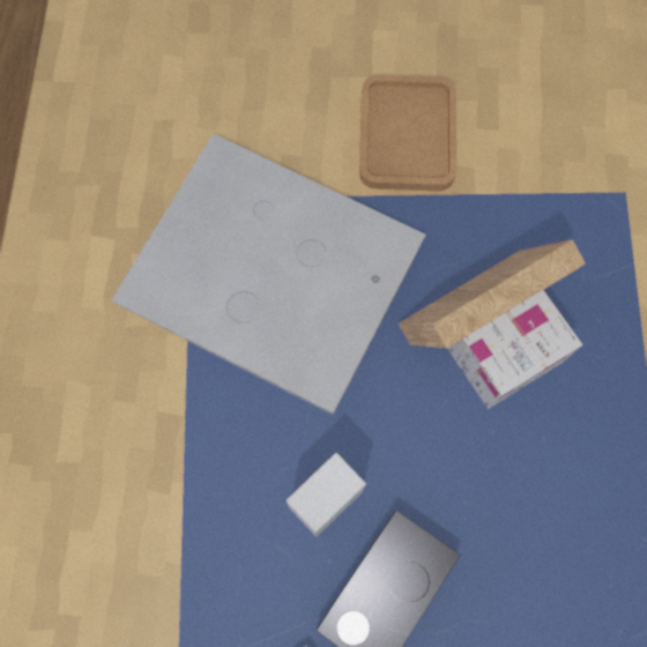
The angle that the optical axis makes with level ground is 74°.
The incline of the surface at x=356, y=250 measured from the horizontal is 0°.
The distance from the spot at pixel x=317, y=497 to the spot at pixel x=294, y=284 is 20.0 cm.
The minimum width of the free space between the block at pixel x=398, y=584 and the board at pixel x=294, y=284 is 9.5 cm.
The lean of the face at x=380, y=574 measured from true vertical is 90°.
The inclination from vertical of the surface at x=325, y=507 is 90°.
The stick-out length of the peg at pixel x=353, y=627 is 1.5 cm.
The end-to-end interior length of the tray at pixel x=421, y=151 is 9.6 cm.
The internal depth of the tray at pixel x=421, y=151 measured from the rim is 0.8 cm.
